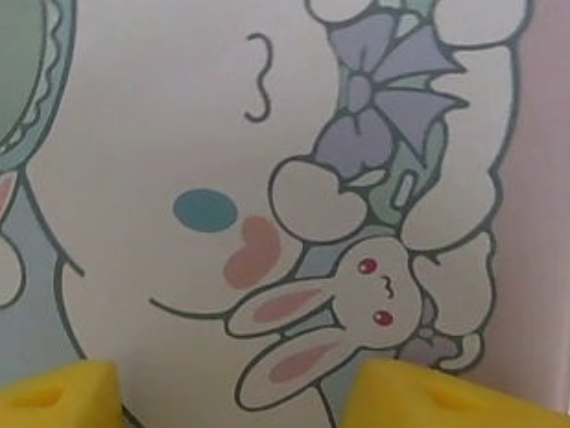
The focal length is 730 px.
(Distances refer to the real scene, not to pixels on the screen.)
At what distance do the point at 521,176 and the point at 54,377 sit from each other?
2.42 inches

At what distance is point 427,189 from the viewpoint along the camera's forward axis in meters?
0.093

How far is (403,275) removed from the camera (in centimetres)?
9.5

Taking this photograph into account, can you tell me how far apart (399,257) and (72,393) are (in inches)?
1.69

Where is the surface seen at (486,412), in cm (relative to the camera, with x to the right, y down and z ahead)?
(2.1, 2.1, 8.0)

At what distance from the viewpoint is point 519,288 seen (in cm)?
9.5

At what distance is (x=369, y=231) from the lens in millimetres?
95

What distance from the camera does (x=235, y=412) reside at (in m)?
0.101

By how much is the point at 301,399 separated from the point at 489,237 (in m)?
0.033

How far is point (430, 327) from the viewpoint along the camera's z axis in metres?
0.096

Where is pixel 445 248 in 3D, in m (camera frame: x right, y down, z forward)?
(0.020, 0.004, 0.094)

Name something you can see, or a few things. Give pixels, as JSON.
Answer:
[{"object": "cartoon-printed tin box", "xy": [270, 56]}]

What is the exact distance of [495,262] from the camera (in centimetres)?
9.4

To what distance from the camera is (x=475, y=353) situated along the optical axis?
3.78 inches
